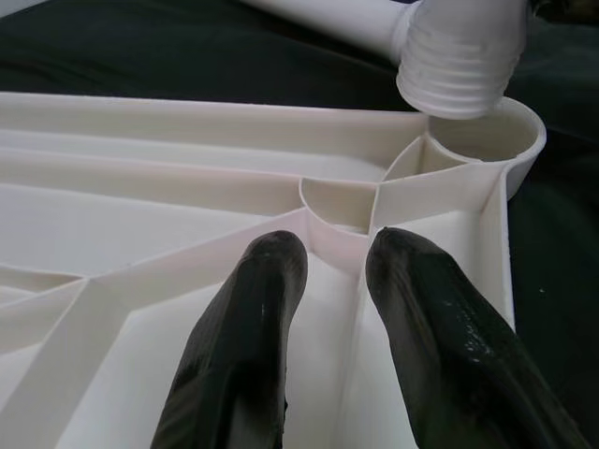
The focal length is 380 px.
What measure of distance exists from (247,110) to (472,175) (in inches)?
4.77

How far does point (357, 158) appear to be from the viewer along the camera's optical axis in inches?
8.36

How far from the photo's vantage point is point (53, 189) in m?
0.23

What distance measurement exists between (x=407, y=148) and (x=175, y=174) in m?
0.12

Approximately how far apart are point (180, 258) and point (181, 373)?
0.10 meters

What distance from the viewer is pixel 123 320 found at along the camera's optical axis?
166 millimetres

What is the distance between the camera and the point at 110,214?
0.21 metres

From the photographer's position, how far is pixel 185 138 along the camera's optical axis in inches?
9.30

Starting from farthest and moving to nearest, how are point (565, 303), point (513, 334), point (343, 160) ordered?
point (343, 160)
point (565, 303)
point (513, 334)

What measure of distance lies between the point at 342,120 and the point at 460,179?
6.9cm

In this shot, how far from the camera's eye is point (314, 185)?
17.5 centimetres

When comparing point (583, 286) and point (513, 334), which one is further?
point (583, 286)

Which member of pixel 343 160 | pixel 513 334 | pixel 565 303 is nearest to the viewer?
pixel 513 334

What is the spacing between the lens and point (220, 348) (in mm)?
61

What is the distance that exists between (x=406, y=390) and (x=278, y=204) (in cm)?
12.9

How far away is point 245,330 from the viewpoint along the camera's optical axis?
0.204 ft

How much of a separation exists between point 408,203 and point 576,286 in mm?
76

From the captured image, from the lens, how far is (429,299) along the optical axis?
66 mm

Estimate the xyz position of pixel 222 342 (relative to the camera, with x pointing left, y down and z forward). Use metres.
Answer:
(0.013, 0.019, 0.062)

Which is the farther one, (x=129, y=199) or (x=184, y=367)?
(x=129, y=199)

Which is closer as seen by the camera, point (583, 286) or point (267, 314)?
point (267, 314)

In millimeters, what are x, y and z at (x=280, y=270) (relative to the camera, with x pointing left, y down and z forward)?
(4, 9, 73)

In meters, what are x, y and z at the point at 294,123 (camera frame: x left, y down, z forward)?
(0.005, -0.055, 0.210)
